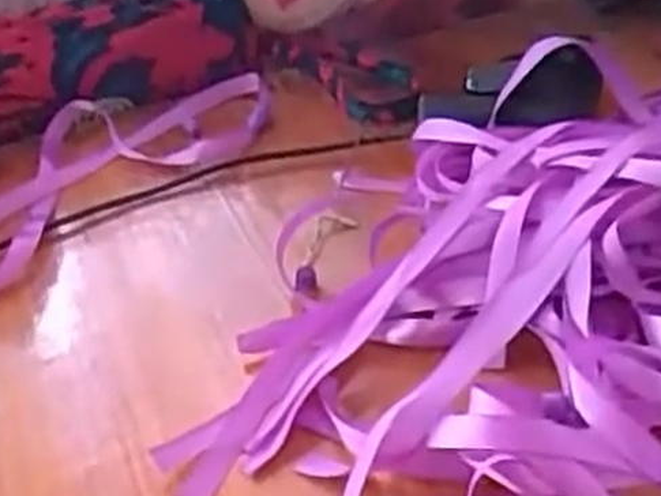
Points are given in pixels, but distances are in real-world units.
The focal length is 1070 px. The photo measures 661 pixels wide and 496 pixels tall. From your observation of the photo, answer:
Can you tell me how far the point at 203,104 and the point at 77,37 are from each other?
0.079 m

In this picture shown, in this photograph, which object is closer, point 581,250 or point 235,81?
point 581,250

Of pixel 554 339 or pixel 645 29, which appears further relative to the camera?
pixel 645 29

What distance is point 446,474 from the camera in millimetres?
316

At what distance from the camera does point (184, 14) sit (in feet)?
1.939

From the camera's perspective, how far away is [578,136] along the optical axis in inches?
16.29

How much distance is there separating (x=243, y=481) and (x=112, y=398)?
0.072 m

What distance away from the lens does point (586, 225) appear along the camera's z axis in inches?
14.31

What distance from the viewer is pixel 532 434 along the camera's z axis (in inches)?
11.91

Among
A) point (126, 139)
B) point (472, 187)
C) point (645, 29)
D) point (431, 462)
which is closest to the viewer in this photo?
point (431, 462)

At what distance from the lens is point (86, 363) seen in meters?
0.401

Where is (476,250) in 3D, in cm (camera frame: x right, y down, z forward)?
(5.2, 0.1, 38.4)

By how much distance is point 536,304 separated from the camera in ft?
1.156

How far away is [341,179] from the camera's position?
48.4cm

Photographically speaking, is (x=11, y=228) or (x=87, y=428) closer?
(x=87, y=428)

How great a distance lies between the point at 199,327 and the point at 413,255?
0.279 ft

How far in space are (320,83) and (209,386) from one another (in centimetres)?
25.2

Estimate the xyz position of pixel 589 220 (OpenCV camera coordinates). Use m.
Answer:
(0.089, -0.010, 0.364)

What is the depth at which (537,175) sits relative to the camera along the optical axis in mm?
400

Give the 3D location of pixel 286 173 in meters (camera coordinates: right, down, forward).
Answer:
(-0.020, -0.035, 0.502)

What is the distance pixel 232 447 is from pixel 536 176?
151 millimetres

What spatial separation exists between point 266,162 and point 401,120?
67 mm

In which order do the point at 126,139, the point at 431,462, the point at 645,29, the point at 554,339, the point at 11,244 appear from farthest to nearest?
the point at 645,29, the point at 126,139, the point at 11,244, the point at 554,339, the point at 431,462
